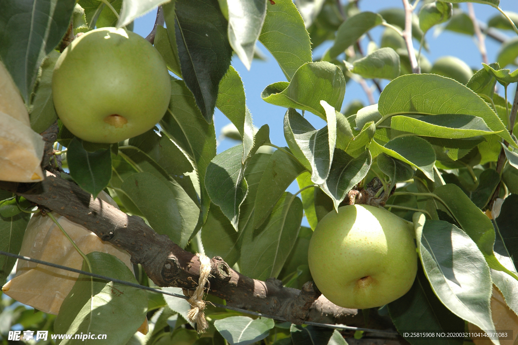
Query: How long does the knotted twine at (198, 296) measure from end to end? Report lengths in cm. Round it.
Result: 5
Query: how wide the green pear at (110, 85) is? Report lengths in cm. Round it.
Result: 7
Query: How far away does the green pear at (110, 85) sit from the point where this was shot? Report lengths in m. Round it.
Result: 0.33
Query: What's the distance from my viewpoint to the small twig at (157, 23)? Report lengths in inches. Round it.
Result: 16
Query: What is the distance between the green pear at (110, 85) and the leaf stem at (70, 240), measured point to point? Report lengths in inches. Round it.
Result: 5
